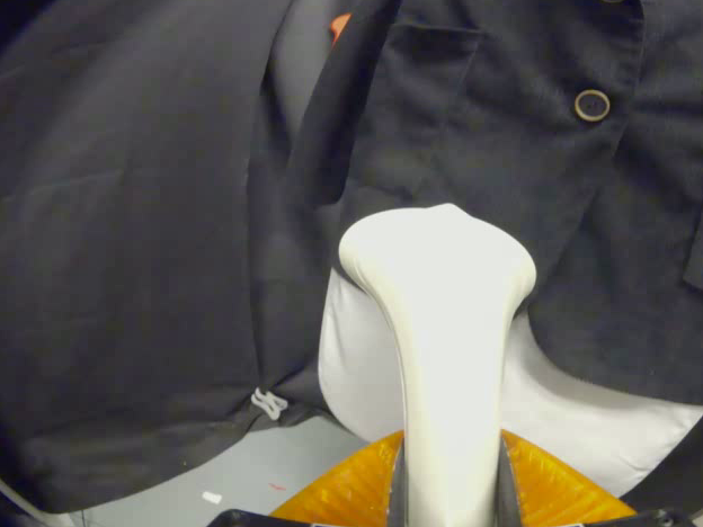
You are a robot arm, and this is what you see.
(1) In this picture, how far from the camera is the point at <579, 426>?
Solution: Roughly 18.8cm.
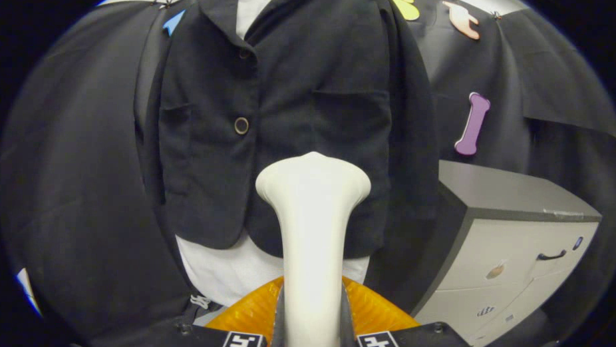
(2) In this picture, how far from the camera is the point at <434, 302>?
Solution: Roughly 27.6cm.
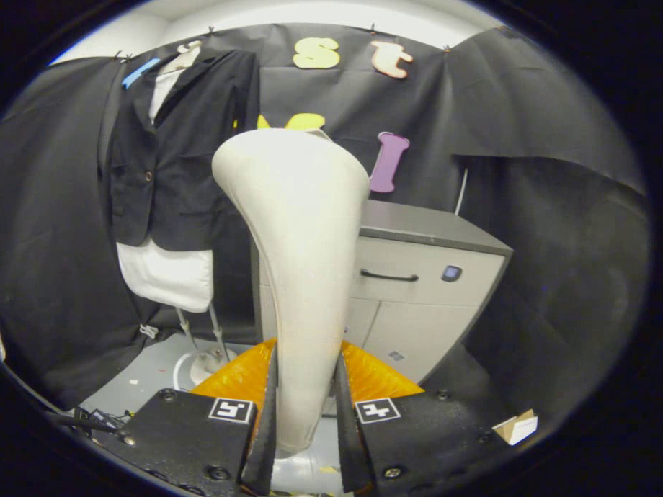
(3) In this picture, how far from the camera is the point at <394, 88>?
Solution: Roughly 73.1cm.
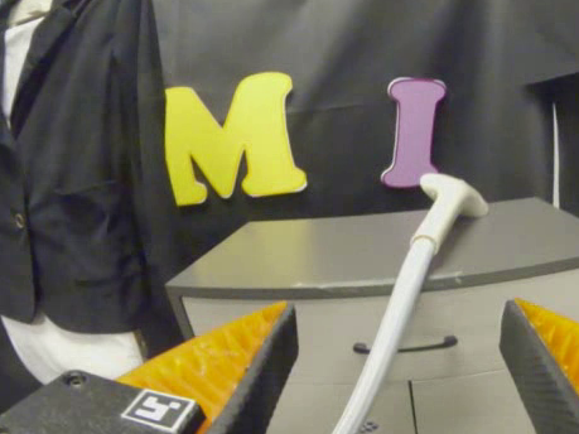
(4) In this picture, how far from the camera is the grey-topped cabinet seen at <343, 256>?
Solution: Roughly 51.8cm.
